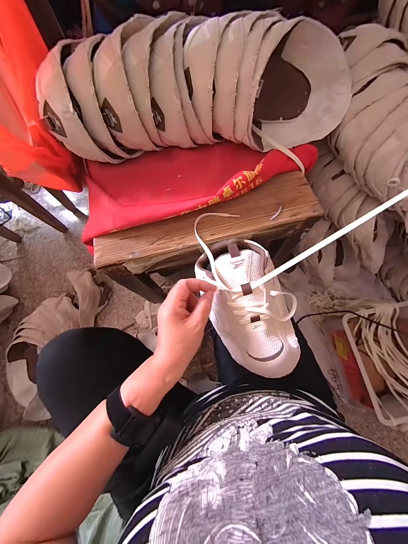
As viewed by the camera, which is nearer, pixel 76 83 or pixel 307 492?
pixel 307 492

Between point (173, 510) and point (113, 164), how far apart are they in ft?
1.659

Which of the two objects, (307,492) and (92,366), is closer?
(307,492)

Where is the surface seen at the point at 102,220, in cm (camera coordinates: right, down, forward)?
(-18.5, -9.4, 39.0)

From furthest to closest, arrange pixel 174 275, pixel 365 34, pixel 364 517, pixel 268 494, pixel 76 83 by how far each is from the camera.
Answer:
1. pixel 174 275
2. pixel 365 34
3. pixel 76 83
4. pixel 268 494
5. pixel 364 517

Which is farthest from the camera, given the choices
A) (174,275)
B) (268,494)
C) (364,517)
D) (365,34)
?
(174,275)

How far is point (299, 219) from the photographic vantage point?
0.395 m

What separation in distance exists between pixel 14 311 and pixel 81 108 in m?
0.805

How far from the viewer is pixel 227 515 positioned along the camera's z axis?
0.544ft

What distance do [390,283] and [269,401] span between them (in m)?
0.748

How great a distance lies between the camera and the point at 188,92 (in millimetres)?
338

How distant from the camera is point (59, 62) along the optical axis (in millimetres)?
317

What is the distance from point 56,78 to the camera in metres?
0.317

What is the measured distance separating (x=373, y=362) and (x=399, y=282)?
28.1 centimetres

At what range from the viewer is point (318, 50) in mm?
358

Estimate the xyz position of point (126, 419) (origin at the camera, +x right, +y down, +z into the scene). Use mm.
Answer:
(-90, 173, 250)

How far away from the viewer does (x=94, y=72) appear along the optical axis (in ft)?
1.059

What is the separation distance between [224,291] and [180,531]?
0.256m

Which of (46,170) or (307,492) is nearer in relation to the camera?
(307,492)

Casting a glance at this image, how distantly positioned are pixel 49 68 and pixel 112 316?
0.691 metres

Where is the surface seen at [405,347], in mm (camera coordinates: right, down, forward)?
(633, 237, 673)

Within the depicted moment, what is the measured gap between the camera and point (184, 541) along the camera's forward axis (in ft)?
0.511

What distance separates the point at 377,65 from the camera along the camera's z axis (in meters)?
0.381
